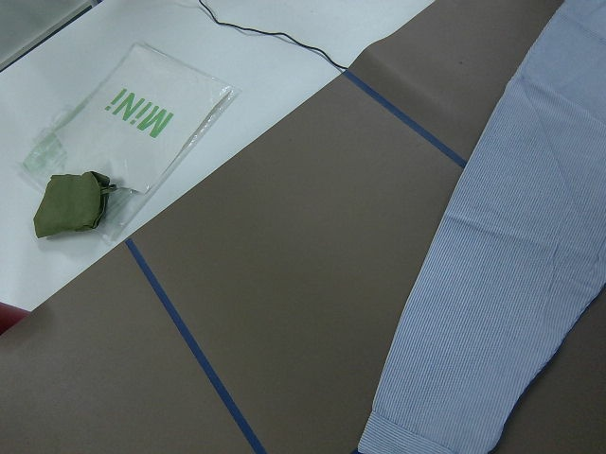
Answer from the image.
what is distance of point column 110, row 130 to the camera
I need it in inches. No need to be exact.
The depth is 33 in.

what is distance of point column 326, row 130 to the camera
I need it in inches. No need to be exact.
The depth is 24 in.

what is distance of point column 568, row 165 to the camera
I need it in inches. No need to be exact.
The depth is 21 in.

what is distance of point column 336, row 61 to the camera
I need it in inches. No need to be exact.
The depth is 32 in.

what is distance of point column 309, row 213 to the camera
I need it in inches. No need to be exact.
The depth is 23 in.

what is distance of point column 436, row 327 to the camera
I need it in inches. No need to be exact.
The depth is 19 in.

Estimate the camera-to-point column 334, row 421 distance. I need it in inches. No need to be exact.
18 in.

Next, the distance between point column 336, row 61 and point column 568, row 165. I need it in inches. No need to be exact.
Looks like 18 in.

